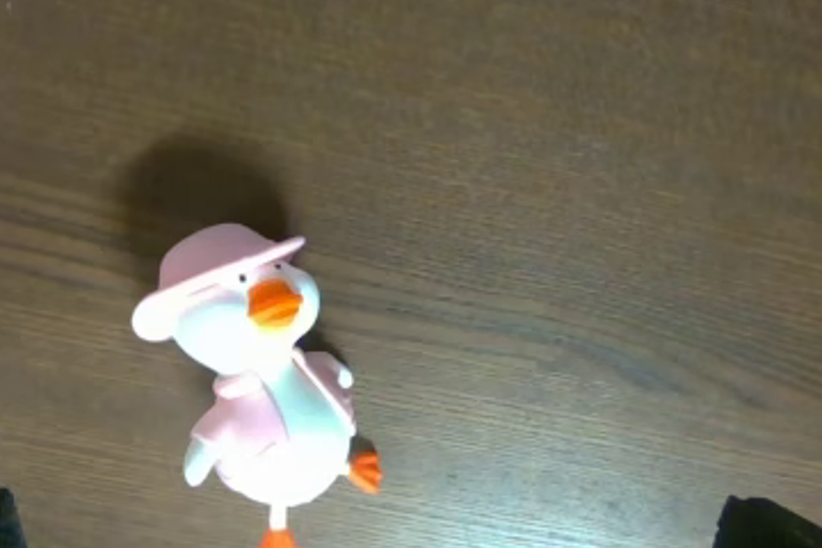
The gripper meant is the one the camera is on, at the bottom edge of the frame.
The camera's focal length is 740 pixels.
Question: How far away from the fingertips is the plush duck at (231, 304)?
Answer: 6.3 inches

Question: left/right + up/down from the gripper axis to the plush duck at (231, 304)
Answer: 2.0 inches left; 1.7 inches down

